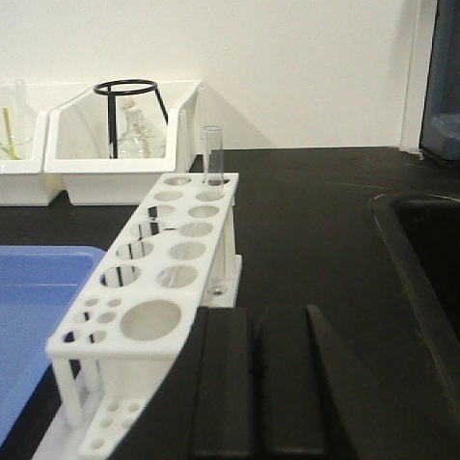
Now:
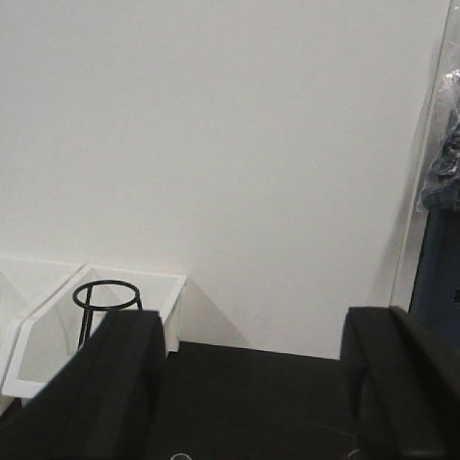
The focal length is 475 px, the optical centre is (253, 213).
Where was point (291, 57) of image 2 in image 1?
out of view
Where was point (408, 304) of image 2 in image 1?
[427, 74]
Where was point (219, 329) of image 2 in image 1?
[241, 133]
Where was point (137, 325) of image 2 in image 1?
on the gripper
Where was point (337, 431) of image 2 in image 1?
[363, 187]
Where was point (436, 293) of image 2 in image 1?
[454, 54]
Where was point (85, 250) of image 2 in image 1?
[98, 67]
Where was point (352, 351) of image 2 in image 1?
on the gripper
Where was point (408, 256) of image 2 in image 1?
[423, 20]
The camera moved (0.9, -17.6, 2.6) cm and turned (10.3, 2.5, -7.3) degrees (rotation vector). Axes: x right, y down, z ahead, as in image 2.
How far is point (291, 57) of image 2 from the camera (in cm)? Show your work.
Match in image 1: out of view, so can't triangulate
Depth ≈ 63.7 cm
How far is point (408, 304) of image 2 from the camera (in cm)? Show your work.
Match in image 1: (427, 74)
Lens distortion: small
With the camera's turn undone = (427, 74) rotated by (-10.3, -2.5, 7.3) degrees = (409, 185)
Disparity in y = 185 - 304 = -119 px
Pixels from centre = 185 - 213 = -28 px
Depth = (focal length · move down - pixels from centre · move ahead) / disparity = (475 · (-17.6) - (-28) · 2.6) / (-119) = (-8360 - (-72.8)) / (-119) = -8287.2 / (-119) = 69.6 cm
